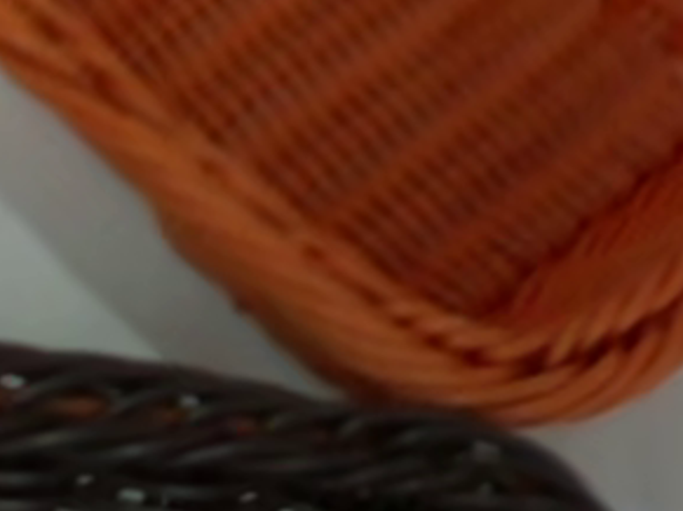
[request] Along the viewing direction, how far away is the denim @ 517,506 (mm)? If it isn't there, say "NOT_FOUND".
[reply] NOT_FOUND
[request] Find the orange basket. Give the pixel, then the depth in mm. If it isn't there, say "NOT_FOUND".
[reply] 503,71, 338 mm
